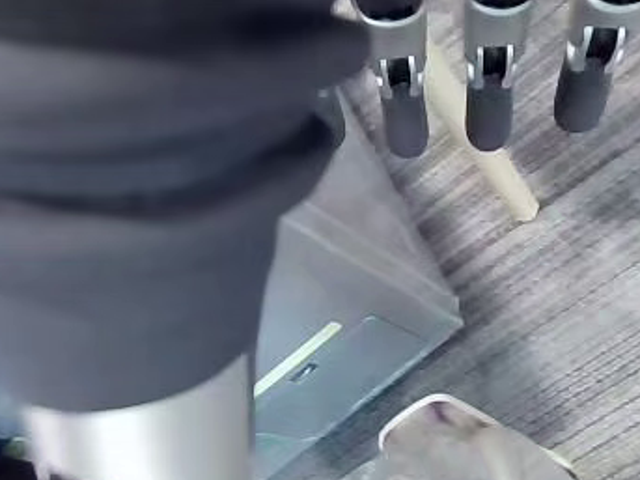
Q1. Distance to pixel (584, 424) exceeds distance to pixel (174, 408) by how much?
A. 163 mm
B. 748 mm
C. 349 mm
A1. C

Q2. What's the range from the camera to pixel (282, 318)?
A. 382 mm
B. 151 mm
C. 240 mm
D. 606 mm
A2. A

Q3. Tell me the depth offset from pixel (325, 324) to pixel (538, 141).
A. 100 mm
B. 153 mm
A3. B

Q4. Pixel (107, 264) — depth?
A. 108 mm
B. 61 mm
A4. B

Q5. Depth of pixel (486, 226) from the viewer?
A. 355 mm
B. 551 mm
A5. B

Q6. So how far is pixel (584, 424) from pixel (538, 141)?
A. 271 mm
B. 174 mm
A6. A

